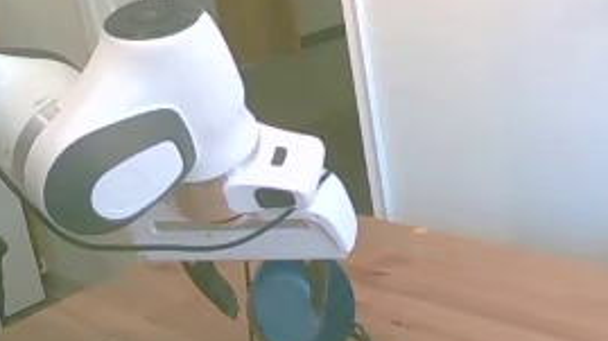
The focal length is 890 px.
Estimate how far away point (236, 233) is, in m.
0.760
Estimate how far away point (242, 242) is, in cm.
76.6
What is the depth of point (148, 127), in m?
0.613
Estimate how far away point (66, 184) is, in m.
0.590
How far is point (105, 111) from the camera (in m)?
0.606
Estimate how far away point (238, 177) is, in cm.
69.6
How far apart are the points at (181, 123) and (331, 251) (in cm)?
19.3
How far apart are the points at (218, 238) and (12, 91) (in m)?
0.212
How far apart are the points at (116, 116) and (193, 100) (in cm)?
5.6
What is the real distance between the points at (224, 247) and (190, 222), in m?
0.037
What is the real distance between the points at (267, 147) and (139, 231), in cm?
15.1
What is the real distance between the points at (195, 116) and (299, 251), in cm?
17.7
